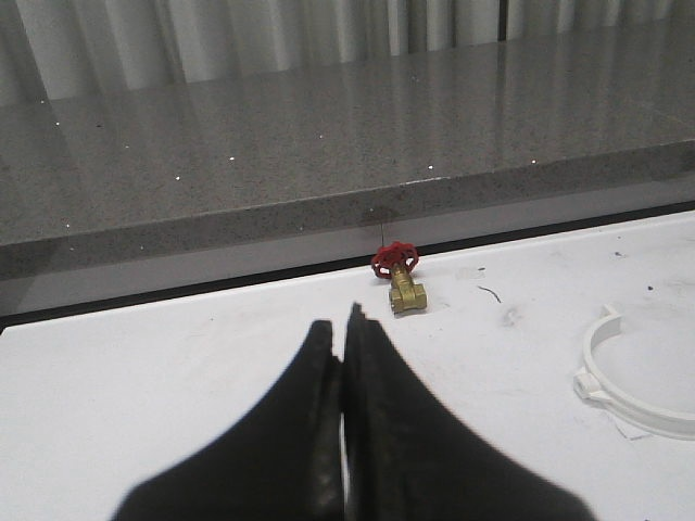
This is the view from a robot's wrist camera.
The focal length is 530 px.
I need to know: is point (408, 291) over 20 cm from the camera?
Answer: yes
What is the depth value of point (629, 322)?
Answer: about 48.9 cm
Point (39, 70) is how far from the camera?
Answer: about 104.6 cm
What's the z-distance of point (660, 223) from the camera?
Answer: about 63.3 cm
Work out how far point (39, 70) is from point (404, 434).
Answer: about 119.9 cm
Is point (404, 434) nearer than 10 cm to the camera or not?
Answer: yes
